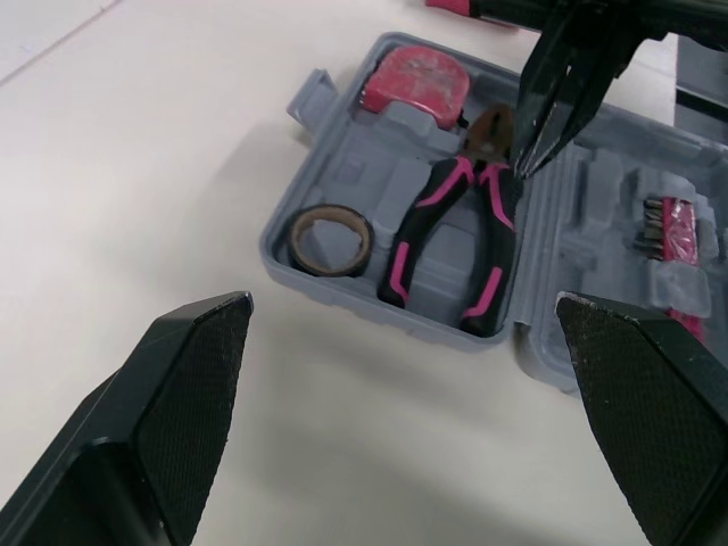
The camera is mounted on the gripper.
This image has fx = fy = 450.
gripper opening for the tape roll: 4 cm.
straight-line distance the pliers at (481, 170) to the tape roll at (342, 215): 9 cm.
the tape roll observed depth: 23 cm.
